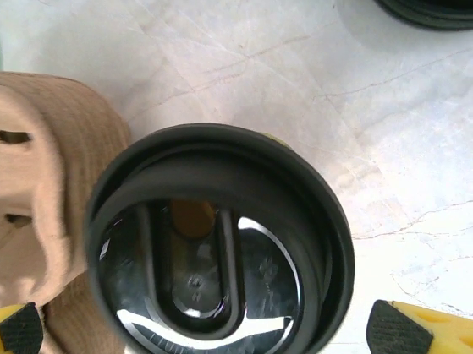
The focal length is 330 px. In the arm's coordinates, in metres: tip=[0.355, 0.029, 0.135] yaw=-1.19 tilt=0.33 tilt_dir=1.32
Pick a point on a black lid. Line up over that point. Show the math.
Black lid: pixel (219, 262)
Where the gripper would land: (208, 308)
Error right in the image ~ 0.004 m
Error up in the image ~ 0.016 m
Image right, in the arm's axes = (cos(yaw), sin(yaw)) = (cos(-1.19), sin(-1.19)) = (0.372, -0.928)
Image up, in the arm's axes = (-sin(yaw), cos(yaw)) = (0.928, 0.372)
Move = error right * image right + error up * image up = 0.004 * (0.372, -0.928) + 0.016 * (0.928, 0.372) = (0.016, 0.002) m
Target = tip + move = (0.355, 0.029) + (0.016, 0.002) = (0.371, 0.031) m
Length of the move = sqrt(0.016**2 + 0.002**2) = 0.016 m
Lined up to begin with (within 0.02 m)? 0.016 < 0.02, so yes
